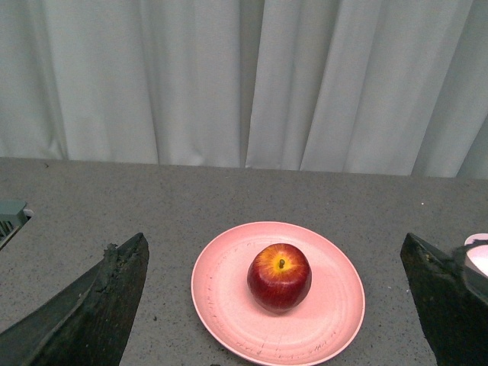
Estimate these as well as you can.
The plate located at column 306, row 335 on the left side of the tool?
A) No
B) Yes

A

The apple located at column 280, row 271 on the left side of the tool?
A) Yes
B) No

B

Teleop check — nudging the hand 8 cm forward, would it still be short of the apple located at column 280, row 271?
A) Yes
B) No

A

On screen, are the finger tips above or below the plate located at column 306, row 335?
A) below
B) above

B

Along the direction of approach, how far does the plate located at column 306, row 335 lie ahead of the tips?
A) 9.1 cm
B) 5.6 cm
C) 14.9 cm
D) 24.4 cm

C

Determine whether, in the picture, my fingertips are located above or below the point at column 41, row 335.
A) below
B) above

B

